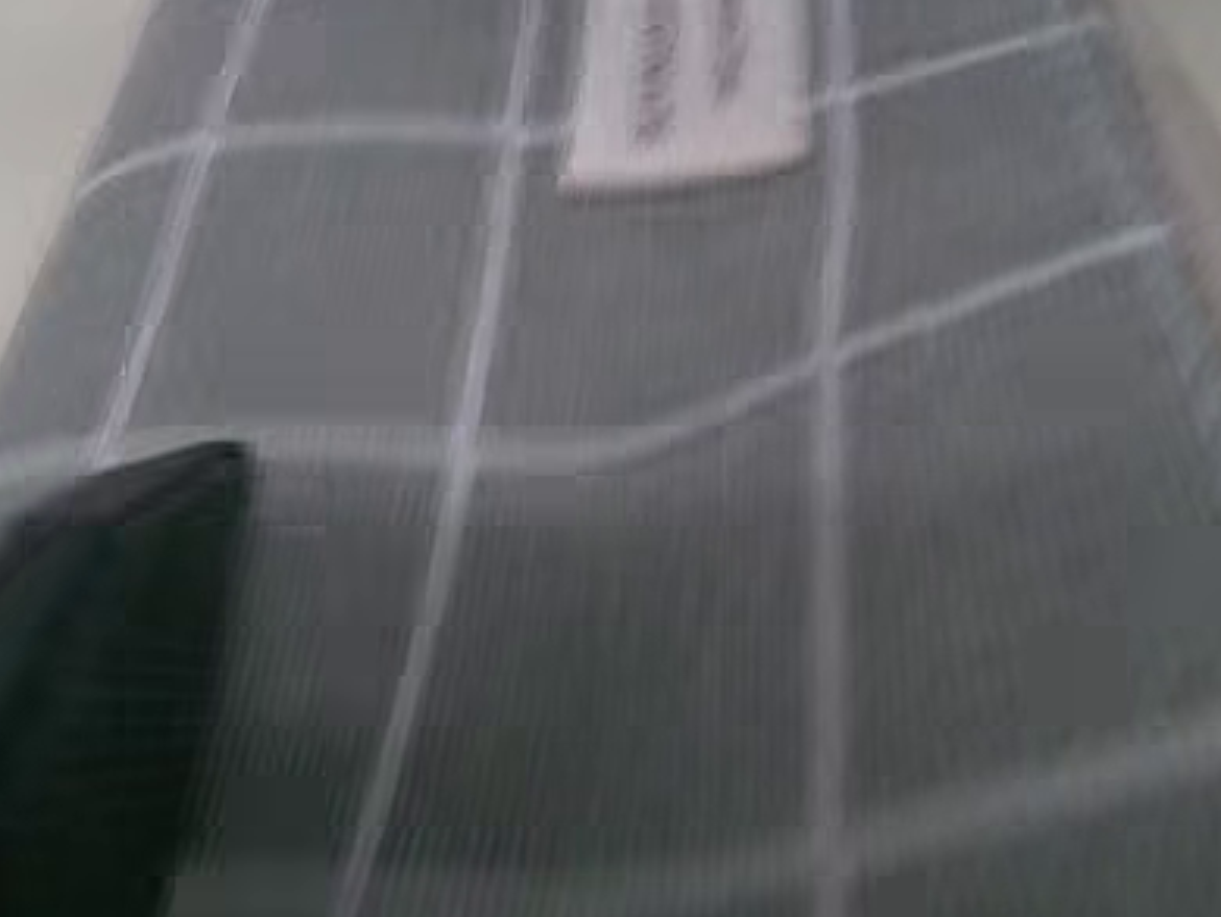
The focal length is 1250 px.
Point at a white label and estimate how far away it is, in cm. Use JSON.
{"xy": [690, 95], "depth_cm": 12.3}
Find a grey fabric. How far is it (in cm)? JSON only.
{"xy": [781, 627], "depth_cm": 8.4}
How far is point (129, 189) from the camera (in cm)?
13.7
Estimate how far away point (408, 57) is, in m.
0.136
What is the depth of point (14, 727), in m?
0.063
